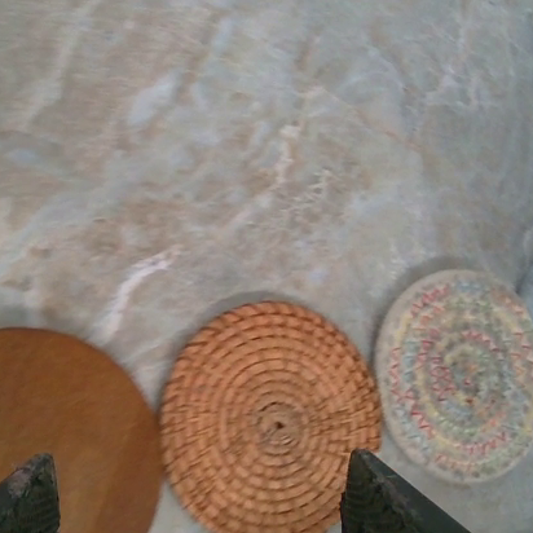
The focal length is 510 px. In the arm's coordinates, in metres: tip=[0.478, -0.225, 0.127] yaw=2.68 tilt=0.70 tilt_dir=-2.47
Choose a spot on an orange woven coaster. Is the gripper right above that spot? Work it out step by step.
Orange woven coaster: pixel (271, 423)
Going straight down, the gripper lands at: (107, 428)
Error right in the picture ≈ 0.072 m
Error up in the picture ≈ -0.001 m
Picture right, in the arm's axes = (cos(yaw), sin(yaw)) = (cos(2.68), sin(2.68)) = (-0.895, 0.445)
Picture up, in the arm's axes = (-sin(yaw), cos(yaw)) = (-0.445, -0.895)
Move = error right × picture right + error up × picture up = 0.072 × (-0.895, 0.445) + (-0.001) × (-0.445, -0.895) = (-0.064, 0.033) m
Goal = tip + move = (0.478, -0.225) + (-0.064, 0.033) = (0.414, -0.192) m
Length of the move = √((-0.064)² + 0.033²) = 0.072 m
Lined up (within 0.02 m)? 0.072 ≥ 0.02, so no
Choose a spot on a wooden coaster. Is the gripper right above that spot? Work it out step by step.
Wooden coaster: pixel (1, 452)
Going straight down, the gripper lands at: (107, 428)
Error right in the picture ≈ -0.039 m
Error up in the picture ≈ -0.007 m
Picture right, in the arm's axes = (cos(yaw), sin(yaw)) = (cos(2.68), sin(2.68)) = (-0.895, 0.445)
Picture up, in the arm's axes = (-sin(yaw), cos(yaw)) = (-0.445, -0.895)
Move = error right × picture right + error up × picture up = -0.039 × (-0.895, 0.445) + (-0.007) × (-0.445, -0.895) = (0.038, -0.011) m
Goal = tip + move = (0.478, -0.225) + (0.038, -0.011) = (0.516, -0.236) m
Length of the move = √(0.038² + (-0.011)²) = 0.040 m
Lined up (within 0.02 m)? 0.040 ≥ 0.02, so no
